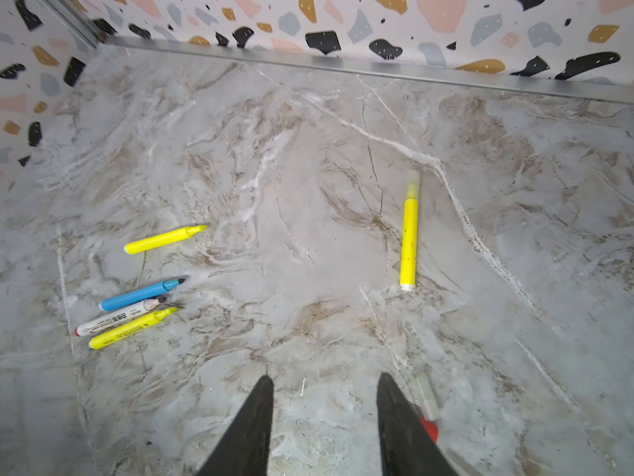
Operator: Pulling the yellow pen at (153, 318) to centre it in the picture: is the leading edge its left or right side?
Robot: Right.
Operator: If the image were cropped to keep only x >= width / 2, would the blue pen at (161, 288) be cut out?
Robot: Yes.
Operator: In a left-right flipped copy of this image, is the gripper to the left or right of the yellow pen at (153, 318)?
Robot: Left.
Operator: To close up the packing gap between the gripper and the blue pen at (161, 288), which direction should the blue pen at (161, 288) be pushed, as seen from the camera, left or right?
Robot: Right.
